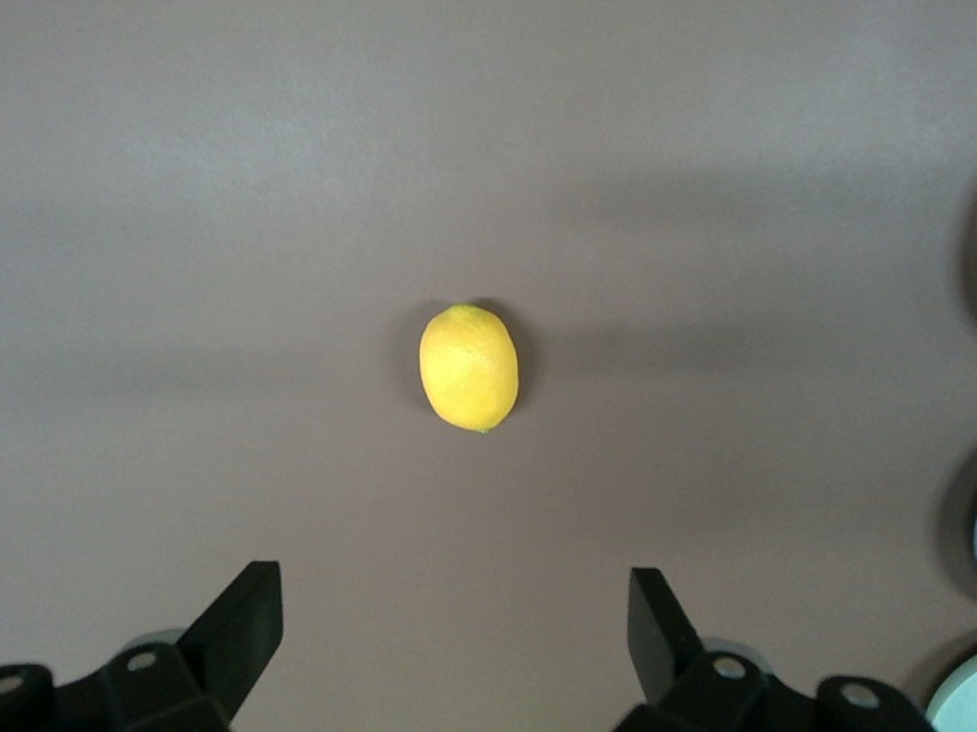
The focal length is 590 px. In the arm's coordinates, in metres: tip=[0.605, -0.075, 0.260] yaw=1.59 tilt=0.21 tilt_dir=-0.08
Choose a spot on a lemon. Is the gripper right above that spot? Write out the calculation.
Lemon: at (469, 365)
Where the gripper would land: (482, 376)
Error right in the picture ≈ -0.008 m
Error up in the picture ≈ 0.007 m
Picture right, in the arm's axes = (cos(yaw), sin(yaw)) = (cos(1.59), sin(1.59)) = (-0.019, 1.000)
Picture up, in the arm's axes = (-sin(yaw), cos(yaw)) = (-1.000, -0.019)
Move = error right × picture right + error up × picture up = -0.008 × (-0.019, 1.000) + 0.007 × (-1.000, -0.019) = (-0.007, -0.008) m
New position = tip + move = (0.605, -0.075) + (-0.007, -0.008) = (0.598, -0.083) m
Distance to move = √((-0.007)² + (-0.008)²) = 0.011 m
Lined up (within 0.02 m)? 0.011 < 0.02, so yes
